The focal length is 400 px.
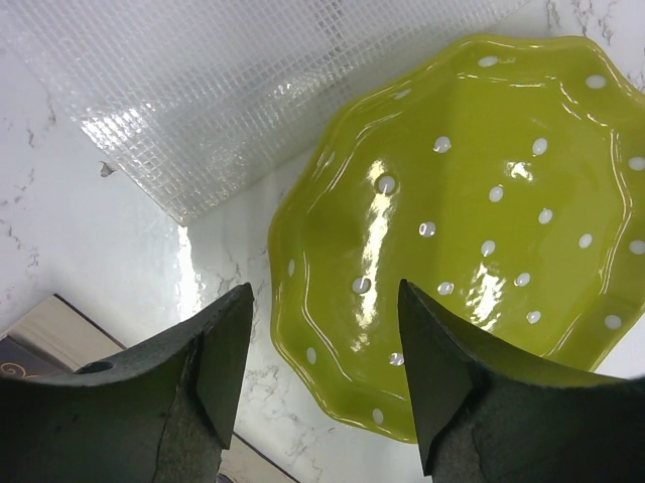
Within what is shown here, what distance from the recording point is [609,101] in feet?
0.538

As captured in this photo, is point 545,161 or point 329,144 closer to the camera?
point 329,144

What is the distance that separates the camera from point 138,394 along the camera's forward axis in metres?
0.062

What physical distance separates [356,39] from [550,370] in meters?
0.134

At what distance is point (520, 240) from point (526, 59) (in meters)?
0.082

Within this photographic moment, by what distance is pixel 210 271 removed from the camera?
173 mm

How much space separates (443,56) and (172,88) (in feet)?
0.332

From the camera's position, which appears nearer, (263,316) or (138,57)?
(138,57)

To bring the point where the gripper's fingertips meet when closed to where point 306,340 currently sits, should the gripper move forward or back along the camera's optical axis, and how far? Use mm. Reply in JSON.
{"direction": "forward", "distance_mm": 30}

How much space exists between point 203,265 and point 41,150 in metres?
0.073

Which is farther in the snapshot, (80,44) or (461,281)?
(461,281)

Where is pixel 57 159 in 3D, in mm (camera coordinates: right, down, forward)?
(-101, -31, 145)

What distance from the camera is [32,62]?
133mm

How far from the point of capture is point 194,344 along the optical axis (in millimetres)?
88

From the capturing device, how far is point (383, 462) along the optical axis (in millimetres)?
239

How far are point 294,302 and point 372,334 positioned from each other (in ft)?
0.145

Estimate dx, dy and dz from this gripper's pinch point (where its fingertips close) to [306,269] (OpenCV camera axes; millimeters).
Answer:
(-8, -7, 25)

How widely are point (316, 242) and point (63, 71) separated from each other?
111mm

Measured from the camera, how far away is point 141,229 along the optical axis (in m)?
0.161

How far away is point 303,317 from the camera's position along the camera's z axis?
0.589 feet

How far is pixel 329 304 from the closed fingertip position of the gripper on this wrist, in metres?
0.034

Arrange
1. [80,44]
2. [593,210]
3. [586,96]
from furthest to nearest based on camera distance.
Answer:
1. [593,210]
2. [586,96]
3. [80,44]

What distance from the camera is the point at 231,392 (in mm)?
117

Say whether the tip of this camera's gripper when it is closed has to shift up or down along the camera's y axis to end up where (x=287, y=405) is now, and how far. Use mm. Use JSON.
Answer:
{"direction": "down", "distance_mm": 67}

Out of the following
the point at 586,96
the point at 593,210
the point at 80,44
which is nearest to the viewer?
the point at 80,44

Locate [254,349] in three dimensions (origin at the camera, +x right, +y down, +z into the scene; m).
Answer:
(-0.036, 0.052, 0.192)

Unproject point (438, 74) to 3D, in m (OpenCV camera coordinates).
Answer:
(0.042, -0.065, 0.151)
